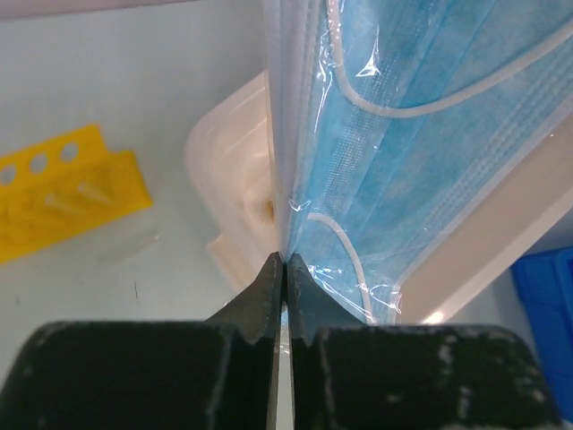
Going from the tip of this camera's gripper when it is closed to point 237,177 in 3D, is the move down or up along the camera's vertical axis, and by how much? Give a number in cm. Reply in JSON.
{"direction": "up", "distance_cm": 6.1}

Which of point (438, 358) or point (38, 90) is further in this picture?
point (38, 90)

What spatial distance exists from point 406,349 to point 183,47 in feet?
1.71

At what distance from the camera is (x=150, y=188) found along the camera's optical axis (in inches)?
17.21

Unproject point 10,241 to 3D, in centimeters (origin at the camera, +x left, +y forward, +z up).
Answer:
(33.0, 40.9, -2.8)

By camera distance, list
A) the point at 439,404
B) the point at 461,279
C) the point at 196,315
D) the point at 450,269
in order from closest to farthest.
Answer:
the point at 439,404 → the point at 461,279 → the point at 450,269 → the point at 196,315

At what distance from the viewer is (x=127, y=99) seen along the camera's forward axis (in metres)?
0.46

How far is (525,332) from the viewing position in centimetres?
42.4

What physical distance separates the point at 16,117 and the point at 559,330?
27.28 inches

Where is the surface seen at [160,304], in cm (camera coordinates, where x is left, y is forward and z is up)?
(15.4, 41.6, -10.3)

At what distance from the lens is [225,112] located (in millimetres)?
269

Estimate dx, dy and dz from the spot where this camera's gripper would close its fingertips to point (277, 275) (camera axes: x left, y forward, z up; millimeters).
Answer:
(2, -37, -1)

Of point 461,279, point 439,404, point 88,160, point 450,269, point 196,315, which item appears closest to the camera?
point 439,404

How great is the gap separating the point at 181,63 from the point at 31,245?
0.968 ft

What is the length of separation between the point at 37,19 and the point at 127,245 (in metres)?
0.34

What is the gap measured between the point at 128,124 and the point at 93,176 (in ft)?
0.27

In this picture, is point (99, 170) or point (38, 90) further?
point (38, 90)

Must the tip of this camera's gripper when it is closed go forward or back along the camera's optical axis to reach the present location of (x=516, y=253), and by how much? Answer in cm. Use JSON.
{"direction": "forward", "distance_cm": 11.0}

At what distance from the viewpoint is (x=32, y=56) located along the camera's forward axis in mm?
459

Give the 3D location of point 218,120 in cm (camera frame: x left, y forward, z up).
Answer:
(5.4, 26.8, 7.5)

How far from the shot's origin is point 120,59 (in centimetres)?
46.3

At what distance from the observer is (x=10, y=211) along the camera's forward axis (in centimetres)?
41.1

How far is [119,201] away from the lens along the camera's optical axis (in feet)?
1.38

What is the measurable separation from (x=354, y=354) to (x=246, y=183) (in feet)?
1.28

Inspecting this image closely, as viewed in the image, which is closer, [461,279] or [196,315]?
[461,279]

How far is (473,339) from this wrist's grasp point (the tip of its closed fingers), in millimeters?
118

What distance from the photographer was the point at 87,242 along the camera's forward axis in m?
0.42
